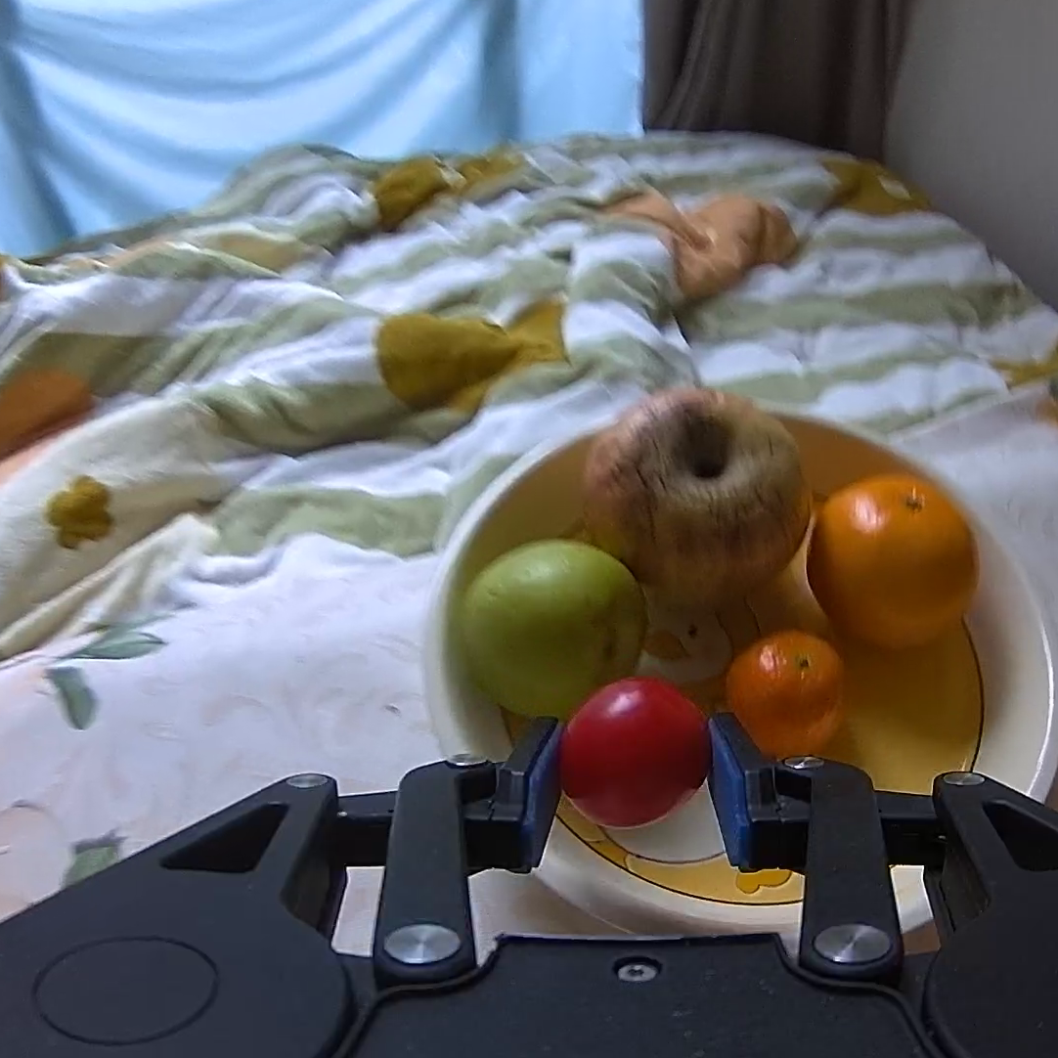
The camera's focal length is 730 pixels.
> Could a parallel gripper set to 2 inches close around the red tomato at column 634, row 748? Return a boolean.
true
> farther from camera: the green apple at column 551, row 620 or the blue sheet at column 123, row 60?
the blue sheet
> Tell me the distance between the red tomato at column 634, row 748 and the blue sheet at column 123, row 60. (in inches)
56.8 inches
